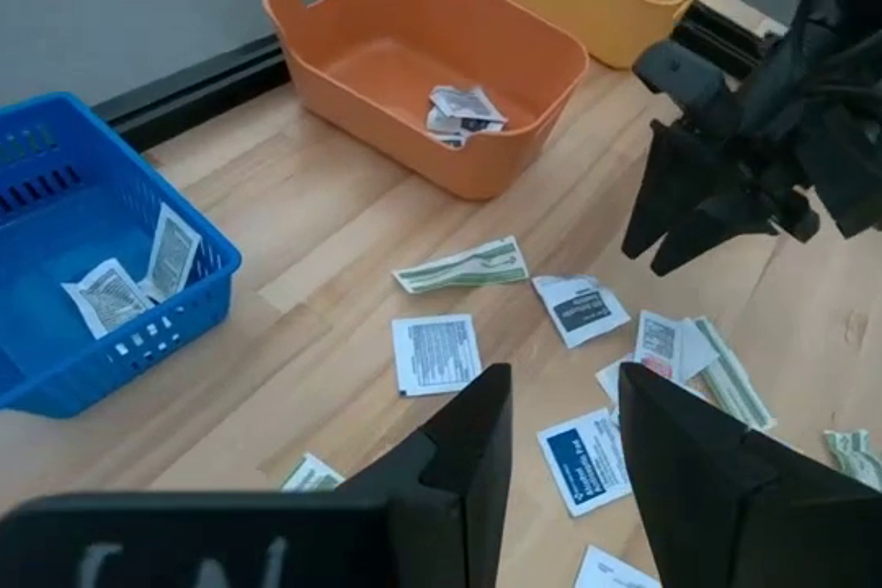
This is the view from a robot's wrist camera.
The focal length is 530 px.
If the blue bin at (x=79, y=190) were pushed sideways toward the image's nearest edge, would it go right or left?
Left
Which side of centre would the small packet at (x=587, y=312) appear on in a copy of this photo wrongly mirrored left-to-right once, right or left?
Left
